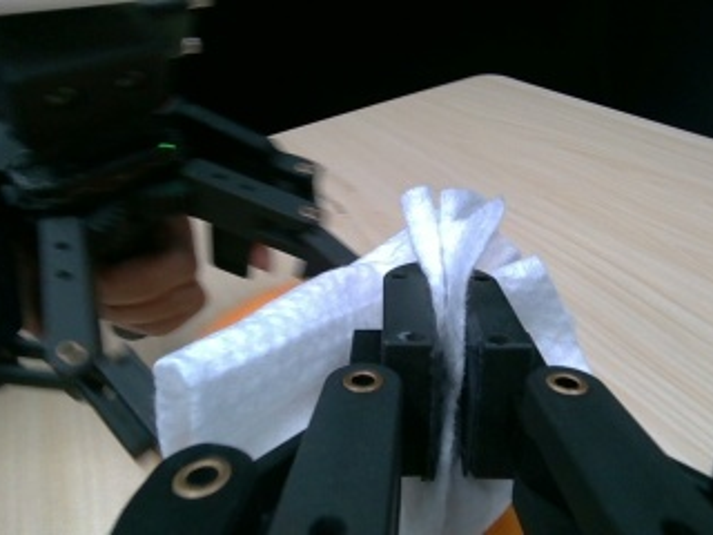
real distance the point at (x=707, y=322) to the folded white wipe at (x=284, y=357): 263 mm.
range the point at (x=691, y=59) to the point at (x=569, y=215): 1347 mm.
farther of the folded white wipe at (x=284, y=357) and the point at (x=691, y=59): The point at (x=691, y=59).
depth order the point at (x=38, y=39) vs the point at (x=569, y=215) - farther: The point at (x=569, y=215).
